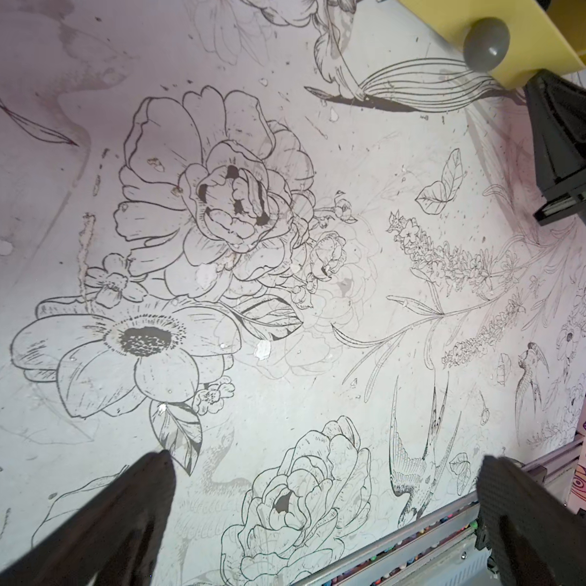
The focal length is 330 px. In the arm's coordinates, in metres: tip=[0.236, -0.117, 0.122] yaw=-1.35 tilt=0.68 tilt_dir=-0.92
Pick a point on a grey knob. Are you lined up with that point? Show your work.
Grey knob: at (488, 35)
Where the gripper would land, going straight down: (207, 347)
Offset right in the picture ~ 0.182 m
Offset up in the picture ~ 0.177 m
Picture right, in the arm's axes = (cos(yaw), sin(yaw)) = (cos(-1.35), sin(-1.35)) = (0.219, -0.976)
Picture up, in the arm's axes = (-sin(yaw), cos(yaw)) = (0.976, 0.219)
Move = offset right * picture right + offset up * picture up = 0.182 * (0.219, -0.976) + 0.177 * (0.976, 0.219) = (0.213, -0.139) m
Goal = tip + move = (0.236, -0.117) + (0.213, -0.139) = (0.449, -0.256) m
Distance to move = sqrt(0.213**2 + (-0.139)**2) = 0.254 m
Lined up (within 0.02 m)? 0.254 >= 0.02, so no
